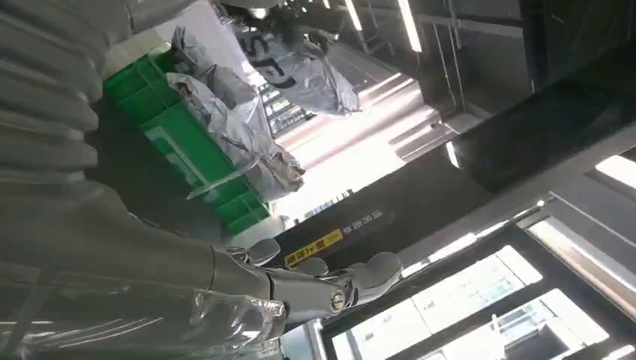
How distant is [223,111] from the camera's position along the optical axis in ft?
1.864

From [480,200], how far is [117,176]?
489 millimetres

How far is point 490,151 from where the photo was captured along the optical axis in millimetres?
479

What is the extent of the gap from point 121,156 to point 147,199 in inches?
2.87

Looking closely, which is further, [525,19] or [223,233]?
[525,19]

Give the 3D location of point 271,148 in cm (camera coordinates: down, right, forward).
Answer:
(-6.4, -8.9, 62.4)

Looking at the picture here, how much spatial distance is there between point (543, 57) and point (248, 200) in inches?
43.82

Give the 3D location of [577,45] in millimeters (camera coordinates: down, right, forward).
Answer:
(-449, 850, 1052)

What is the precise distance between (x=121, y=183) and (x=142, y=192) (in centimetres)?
4.1

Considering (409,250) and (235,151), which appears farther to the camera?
(235,151)

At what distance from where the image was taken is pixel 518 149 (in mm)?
457

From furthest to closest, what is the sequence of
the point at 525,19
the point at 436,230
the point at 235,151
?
the point at 525,19 > the point at 235,151 > the point at 436,230

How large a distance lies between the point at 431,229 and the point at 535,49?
3.391ft

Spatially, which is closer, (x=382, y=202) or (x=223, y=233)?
(x=382, y=202)

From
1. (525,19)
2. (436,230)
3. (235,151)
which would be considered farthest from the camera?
(525,19)

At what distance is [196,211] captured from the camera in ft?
1.991

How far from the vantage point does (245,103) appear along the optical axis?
0.587m

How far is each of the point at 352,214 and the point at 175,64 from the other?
0.450 metres

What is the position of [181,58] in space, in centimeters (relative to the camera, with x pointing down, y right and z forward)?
(-23.9, -26.5, 62.6)

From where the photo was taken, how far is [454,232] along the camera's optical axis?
42.2cm

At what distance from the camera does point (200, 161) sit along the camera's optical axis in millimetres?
628

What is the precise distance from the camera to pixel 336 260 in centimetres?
44.8

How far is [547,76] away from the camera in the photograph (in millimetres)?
1149
